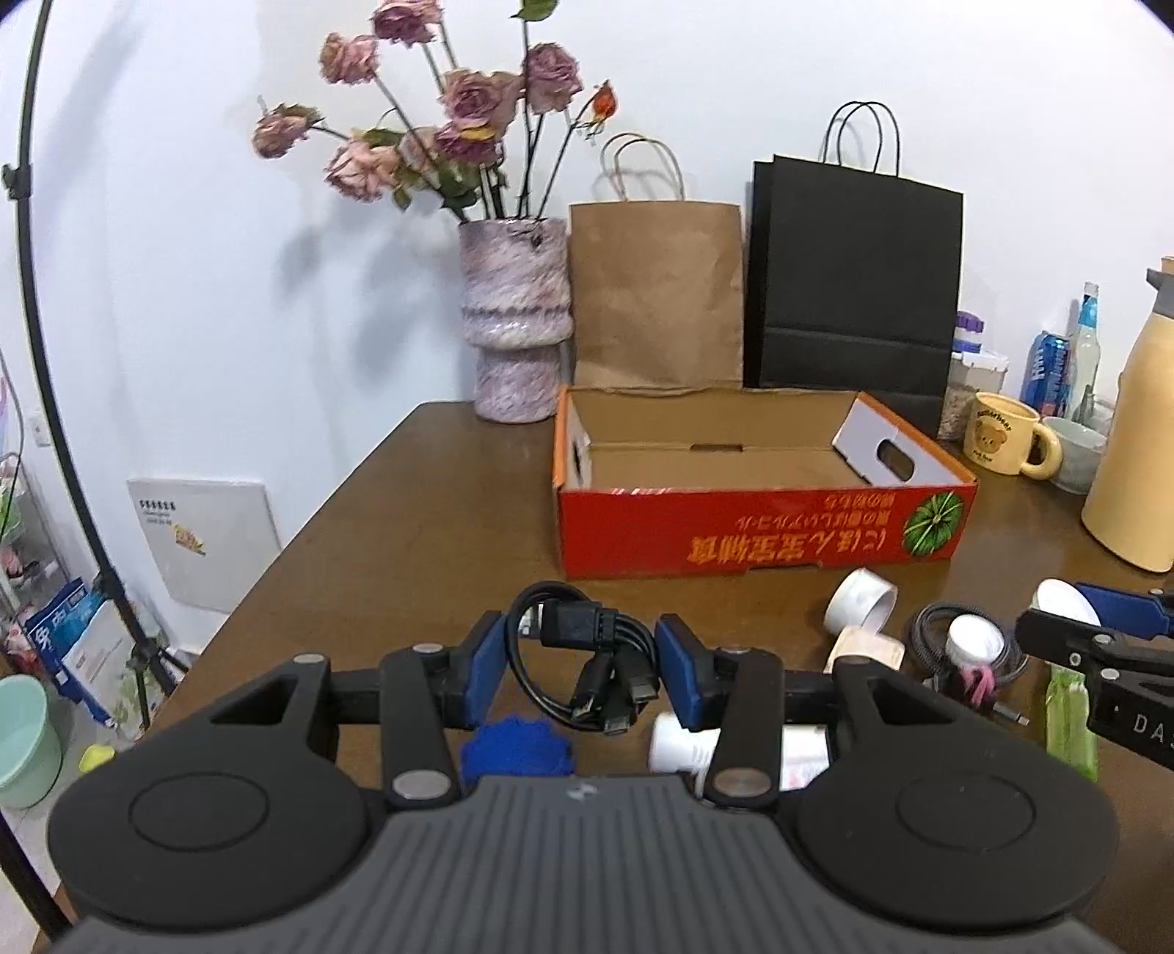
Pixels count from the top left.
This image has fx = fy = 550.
Rotating the image by a half turn, which half holds the orange-edged box seen at (837, 511), right or left?
left
Scanning this image left to right, as in English, would you reach the orange-edged box seen at (837, 511) after or before the centre?
after
